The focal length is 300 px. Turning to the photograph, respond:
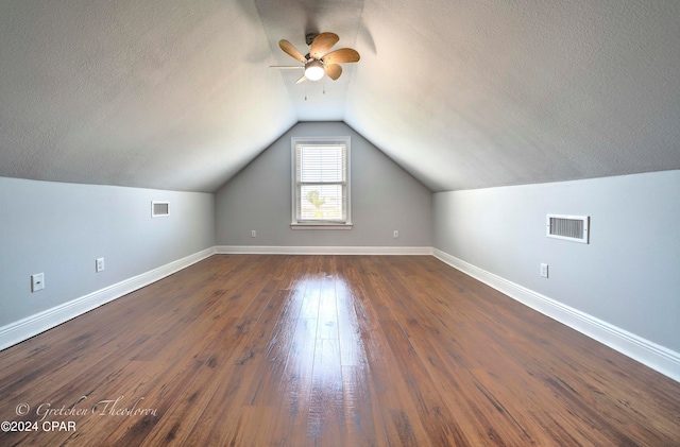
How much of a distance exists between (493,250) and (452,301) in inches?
37.4

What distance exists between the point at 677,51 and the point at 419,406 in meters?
1.78

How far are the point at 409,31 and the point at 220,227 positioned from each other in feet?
14.9

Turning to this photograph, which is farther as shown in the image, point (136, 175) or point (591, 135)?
point (136, 175)

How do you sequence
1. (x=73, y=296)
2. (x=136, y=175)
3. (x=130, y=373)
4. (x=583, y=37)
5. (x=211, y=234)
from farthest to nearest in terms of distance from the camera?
(x=211, y=234), (x=136, y=175), (x=73, y=296), (x=130, y=373), (x=583, y=37)

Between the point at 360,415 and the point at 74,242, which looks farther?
the point at 74,242

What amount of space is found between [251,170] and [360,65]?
296cm

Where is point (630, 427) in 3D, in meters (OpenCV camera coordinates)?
(1.22, 0.86, 1.25)

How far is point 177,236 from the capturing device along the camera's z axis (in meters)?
4.22

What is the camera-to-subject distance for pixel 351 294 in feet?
10.1

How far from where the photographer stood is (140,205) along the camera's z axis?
3426 mm

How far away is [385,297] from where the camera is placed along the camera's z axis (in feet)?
9.77

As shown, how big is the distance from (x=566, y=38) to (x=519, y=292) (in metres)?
2.26

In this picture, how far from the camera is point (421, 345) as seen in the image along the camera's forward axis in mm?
1978

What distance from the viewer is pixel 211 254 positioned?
17.4 feet

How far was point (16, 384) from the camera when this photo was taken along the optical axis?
1527 mm

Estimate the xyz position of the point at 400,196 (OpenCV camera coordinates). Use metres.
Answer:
(1.09, -0.48, 5.37)

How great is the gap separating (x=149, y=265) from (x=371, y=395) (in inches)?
127

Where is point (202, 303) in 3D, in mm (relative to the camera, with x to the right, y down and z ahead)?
(-1307, 757, 2816)

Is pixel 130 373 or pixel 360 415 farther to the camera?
pixel 130 373

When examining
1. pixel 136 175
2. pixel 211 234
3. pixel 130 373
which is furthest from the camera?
pixel 211 234

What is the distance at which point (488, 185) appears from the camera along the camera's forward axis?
3455 mm

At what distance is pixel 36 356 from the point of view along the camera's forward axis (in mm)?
1819
